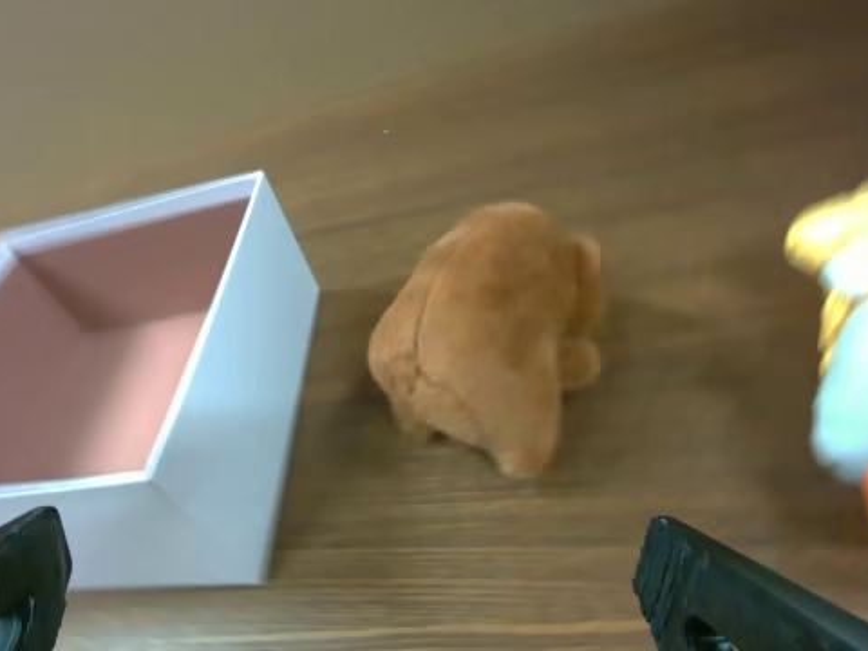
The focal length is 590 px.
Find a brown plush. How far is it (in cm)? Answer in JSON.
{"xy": [483, 346], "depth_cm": 22.2}
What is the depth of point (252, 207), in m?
0.307
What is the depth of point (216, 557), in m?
0.246
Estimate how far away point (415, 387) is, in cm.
24.3
